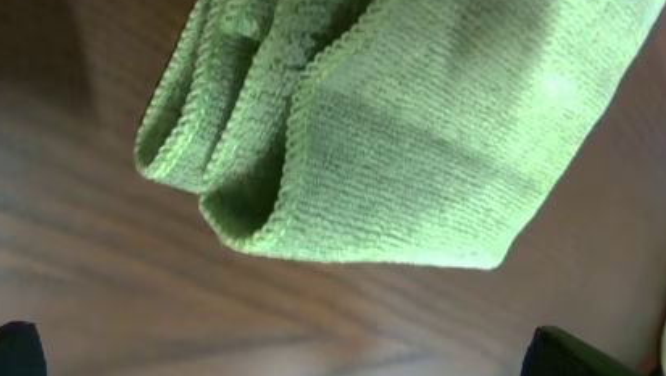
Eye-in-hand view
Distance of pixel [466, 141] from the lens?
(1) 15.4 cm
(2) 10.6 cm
1
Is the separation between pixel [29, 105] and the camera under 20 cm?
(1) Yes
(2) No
1
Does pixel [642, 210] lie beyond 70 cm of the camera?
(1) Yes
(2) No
2
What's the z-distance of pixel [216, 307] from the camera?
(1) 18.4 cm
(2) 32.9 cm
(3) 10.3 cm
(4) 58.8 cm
1
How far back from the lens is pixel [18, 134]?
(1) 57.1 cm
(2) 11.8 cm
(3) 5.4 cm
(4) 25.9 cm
2
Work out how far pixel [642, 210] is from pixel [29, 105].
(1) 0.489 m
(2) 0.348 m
2
